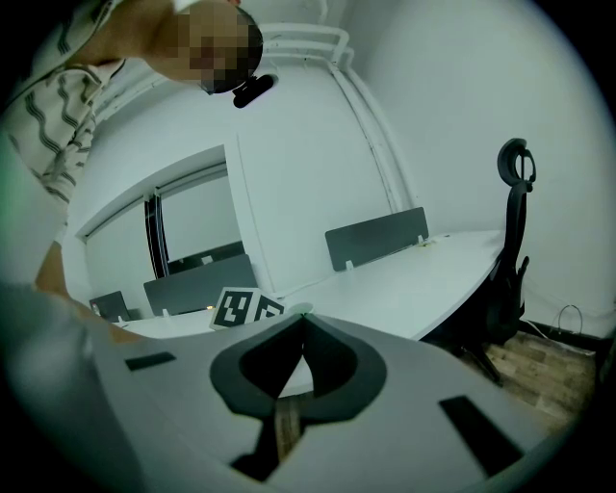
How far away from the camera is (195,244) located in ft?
3.08

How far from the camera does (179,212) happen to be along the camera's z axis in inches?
36.36

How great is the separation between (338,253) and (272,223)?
42.8 cm

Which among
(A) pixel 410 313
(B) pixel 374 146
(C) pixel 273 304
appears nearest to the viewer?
(C) pixel 273 304

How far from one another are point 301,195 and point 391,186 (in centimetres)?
64.6

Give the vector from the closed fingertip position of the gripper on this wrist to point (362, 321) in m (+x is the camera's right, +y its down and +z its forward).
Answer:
(0.156, 0.149, 0.234)

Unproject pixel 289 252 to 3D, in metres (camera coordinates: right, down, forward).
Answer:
(-0.100, 0.052, 0.884)

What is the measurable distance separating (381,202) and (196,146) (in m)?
1.42

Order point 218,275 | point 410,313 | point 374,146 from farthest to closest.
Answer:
point 374,146 → point 218,275 → point 410,313

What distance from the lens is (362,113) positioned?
3.053 feet

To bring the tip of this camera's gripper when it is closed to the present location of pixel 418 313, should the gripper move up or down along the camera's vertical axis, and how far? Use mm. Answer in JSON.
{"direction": "down", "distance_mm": 117}

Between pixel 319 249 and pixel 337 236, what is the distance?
0.17 meters

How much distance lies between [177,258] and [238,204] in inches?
27.33

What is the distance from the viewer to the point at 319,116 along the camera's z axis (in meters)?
0.93

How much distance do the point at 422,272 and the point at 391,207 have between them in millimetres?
664

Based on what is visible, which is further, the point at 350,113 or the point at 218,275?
the point at 350,113

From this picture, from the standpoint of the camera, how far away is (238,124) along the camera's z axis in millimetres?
836

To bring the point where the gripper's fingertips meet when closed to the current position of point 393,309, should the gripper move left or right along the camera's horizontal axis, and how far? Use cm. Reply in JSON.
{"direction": "right", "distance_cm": 24.5}

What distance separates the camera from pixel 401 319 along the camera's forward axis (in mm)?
290

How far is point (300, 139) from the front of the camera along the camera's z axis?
905mm

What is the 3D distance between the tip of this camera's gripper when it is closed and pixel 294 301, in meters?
0.52

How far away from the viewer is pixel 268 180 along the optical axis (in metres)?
0.87

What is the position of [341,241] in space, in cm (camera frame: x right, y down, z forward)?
(19.9, -1.7, 79.6)

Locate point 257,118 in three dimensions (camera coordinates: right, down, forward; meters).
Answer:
(-0.359, -0.939, 0.858)

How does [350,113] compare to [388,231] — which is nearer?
[388,231]

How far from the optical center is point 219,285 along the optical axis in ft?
2.31

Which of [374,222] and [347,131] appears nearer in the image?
[374,222]
